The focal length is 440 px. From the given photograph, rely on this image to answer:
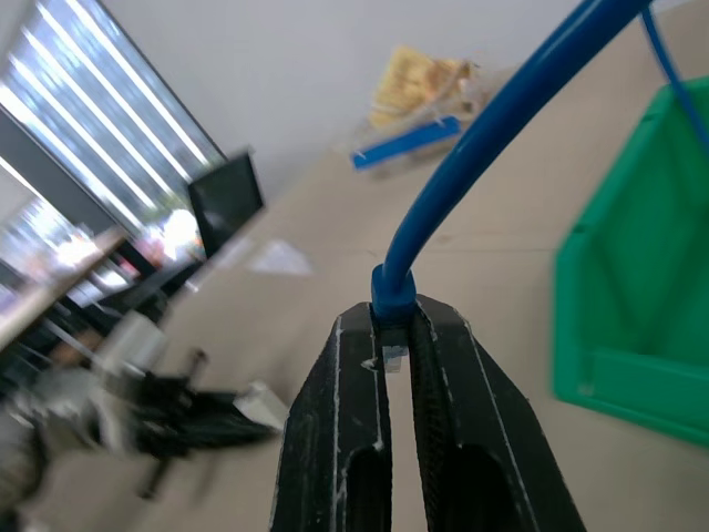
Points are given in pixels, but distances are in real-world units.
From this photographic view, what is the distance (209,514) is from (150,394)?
0.092 m

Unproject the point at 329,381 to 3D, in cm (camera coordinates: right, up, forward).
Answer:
(-0.3, -1.8, 6.7)

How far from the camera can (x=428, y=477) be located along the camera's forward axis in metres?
0.066

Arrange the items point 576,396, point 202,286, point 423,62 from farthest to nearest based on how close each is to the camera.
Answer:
point 202,286 > point 423,62 > point 576,396

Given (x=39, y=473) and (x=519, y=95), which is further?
(x=39, y=473)

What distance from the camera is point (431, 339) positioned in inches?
3.00

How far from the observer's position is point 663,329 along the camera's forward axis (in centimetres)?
20.9

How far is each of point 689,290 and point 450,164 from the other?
21.9 centimetres

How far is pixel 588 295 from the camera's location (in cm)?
18.3

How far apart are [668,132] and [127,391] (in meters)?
0.358

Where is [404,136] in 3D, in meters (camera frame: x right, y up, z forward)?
(0.072, 0.166, 0.562)

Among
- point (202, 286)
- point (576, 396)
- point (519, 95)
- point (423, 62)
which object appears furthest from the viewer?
point (202, 286)

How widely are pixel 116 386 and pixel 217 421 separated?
0.242ft

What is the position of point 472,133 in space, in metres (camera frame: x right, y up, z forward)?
(0.018, 0.019, 0.064)

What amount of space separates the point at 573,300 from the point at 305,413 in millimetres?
152

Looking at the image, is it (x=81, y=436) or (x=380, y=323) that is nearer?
(x=380, y=323)

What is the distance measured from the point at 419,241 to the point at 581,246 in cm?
13.4

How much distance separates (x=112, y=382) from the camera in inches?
11.51

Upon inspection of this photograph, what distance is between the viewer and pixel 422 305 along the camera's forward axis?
0.086 metres

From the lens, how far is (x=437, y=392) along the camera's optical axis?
0.065 meters

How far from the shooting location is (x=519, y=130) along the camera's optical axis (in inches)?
2.43

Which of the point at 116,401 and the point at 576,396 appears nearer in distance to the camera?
the point at 576,396

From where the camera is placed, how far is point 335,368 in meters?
0.070
